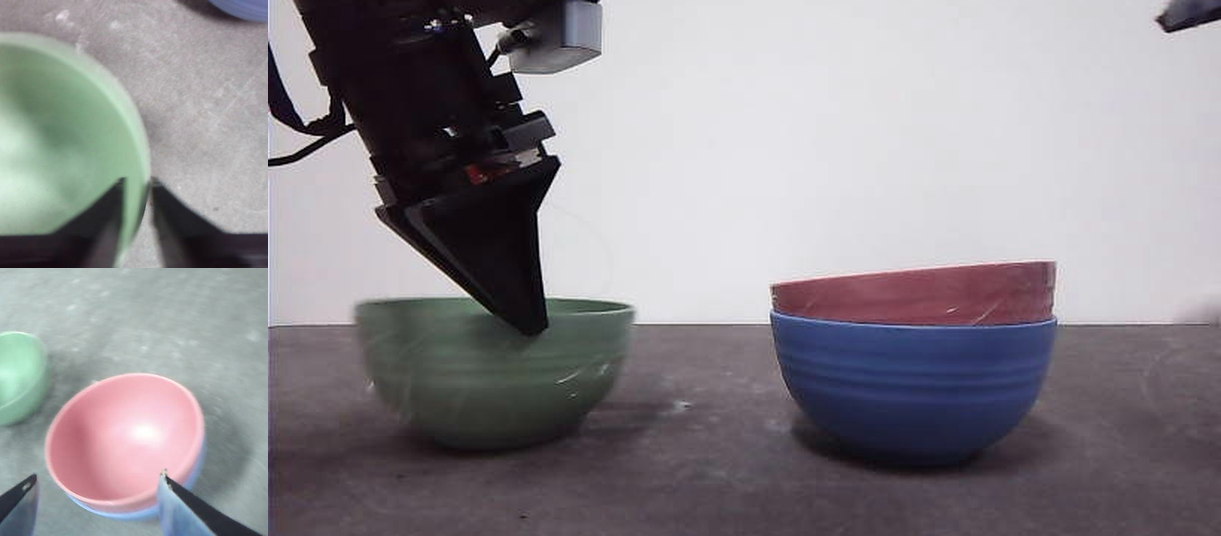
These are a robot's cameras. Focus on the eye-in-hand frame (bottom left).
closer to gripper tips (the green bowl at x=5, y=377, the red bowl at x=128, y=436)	red bowl
